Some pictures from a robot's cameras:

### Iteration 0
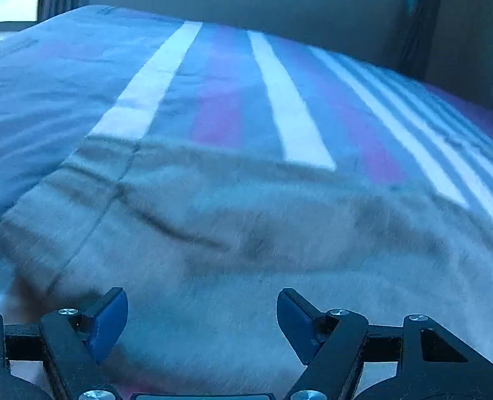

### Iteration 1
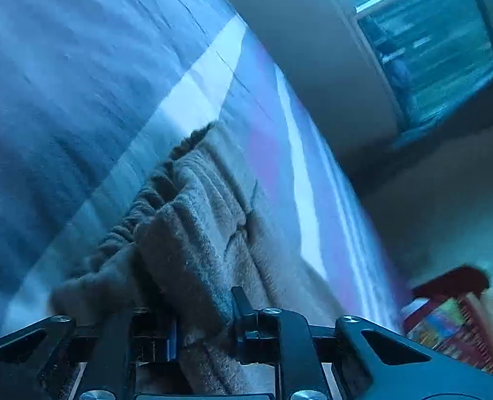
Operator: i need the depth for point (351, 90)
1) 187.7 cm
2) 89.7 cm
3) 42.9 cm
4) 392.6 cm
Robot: 1) 187.7 cm
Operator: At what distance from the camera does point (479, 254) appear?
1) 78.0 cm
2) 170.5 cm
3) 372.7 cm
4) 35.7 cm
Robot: 2) 170.5 cm
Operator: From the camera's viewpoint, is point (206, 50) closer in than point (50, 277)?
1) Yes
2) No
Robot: 2) No
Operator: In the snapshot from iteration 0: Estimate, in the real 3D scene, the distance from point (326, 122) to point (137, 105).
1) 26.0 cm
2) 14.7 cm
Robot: 1) 26.0 cm
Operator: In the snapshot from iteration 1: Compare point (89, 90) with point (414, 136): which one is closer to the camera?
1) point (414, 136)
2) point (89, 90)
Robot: 2) point (89, 90)
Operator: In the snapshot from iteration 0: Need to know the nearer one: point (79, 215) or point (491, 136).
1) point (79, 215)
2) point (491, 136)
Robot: 1) point (79, 215)
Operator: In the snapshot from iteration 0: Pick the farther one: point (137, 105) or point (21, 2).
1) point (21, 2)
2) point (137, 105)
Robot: 1) point (21, 2)
